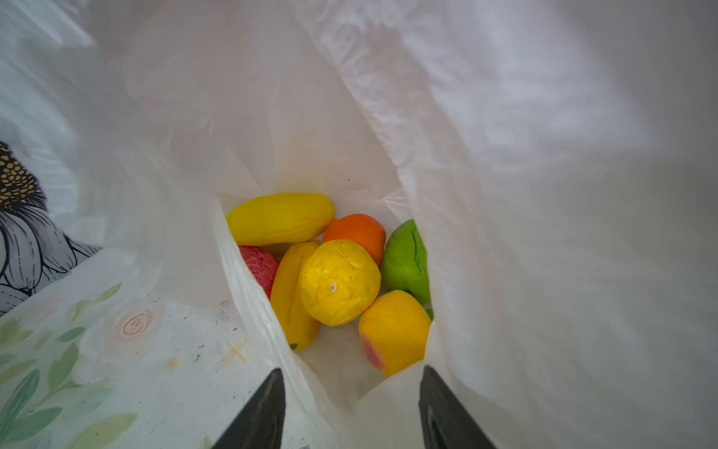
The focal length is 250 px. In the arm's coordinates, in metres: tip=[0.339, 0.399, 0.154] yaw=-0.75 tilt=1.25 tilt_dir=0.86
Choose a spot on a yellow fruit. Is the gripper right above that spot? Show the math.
Yellow fruit: pixel (340, 278)
Going straight down, the gripper lands at: (370, 445)
Offset right in the picture ≈ -0.014 m
Offset up in the picture ≈ 0.090 m
Picture right, in the arm's axes = (cos(yaw), sin(yaw)) = (cos(-0.75), sin(-0.75)) = (0.732, -0.682)
Picture up, in the arm's axes = (-sin(yaw), cos(yaw)) = (0.682, 0.732)
Move = offset right × picture right + offset up × picture up = -0.014 × (0.732, -0.682) + 0.090 × (0.682, 0.732) = (0.051, 0.075) m
Goal = tip + move = (0.339, 0.399) + (0.051, 0.075) = (0.390, 0.474) m
Length of the move = √(0.051² + 0.075²) = 0.091 m
Lined up (within 0.02 m)? 0.091 ≥ 0.02, so no
